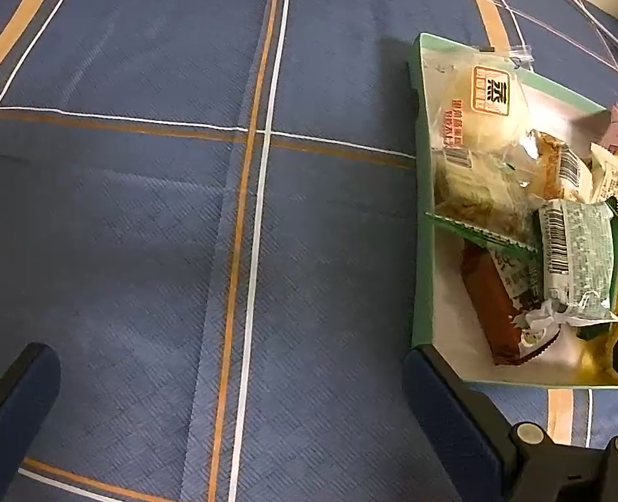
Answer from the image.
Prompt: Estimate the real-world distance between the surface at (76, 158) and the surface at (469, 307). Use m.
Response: The distance is about 0.247 m.

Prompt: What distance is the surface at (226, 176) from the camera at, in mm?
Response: Depth: 223 mm.

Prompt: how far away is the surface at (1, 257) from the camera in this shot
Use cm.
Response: Depth: 18.1 cm.

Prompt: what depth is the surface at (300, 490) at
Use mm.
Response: Estimated at 173 mm.

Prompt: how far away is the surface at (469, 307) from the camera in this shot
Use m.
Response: 0.219 m or so.

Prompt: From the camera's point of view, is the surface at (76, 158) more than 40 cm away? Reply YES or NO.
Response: NO

